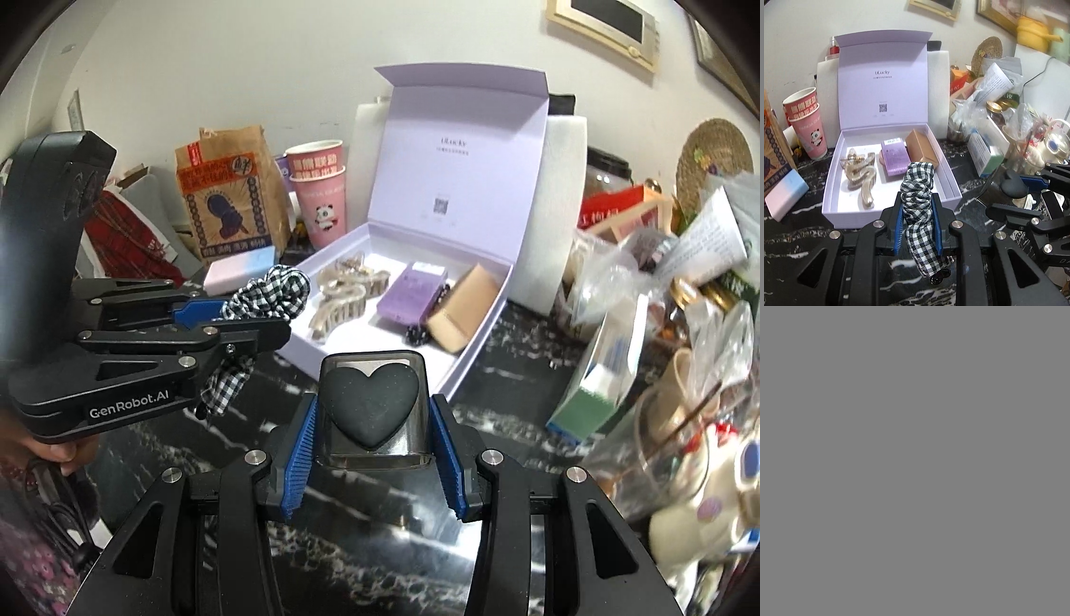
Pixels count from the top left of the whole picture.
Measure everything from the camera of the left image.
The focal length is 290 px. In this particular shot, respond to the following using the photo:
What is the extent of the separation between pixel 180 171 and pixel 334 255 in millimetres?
295

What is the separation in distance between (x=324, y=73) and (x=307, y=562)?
808mm

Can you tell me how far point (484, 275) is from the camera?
32.0cm

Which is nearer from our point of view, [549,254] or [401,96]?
[549,254]

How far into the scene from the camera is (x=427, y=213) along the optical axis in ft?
1.196

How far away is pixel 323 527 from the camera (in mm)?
187

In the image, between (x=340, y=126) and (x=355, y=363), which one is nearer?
(x=355, y=363)

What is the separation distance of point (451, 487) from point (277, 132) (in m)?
0.819

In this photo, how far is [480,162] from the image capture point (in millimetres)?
303

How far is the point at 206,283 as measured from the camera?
393 mm

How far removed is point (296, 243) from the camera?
0.514 meters

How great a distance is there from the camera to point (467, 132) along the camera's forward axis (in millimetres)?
298

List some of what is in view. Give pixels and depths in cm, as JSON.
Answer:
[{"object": "black heart", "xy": [374, 402], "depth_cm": 9.8}]

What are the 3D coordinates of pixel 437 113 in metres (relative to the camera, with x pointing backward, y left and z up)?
(-0.311, -0.084, 0.282)

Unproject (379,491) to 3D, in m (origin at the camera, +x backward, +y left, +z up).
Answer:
(-0.208, -0.004, -0.136)

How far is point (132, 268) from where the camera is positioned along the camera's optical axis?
0.713m

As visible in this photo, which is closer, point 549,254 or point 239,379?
point 239,379

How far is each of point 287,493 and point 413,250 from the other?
0.374m
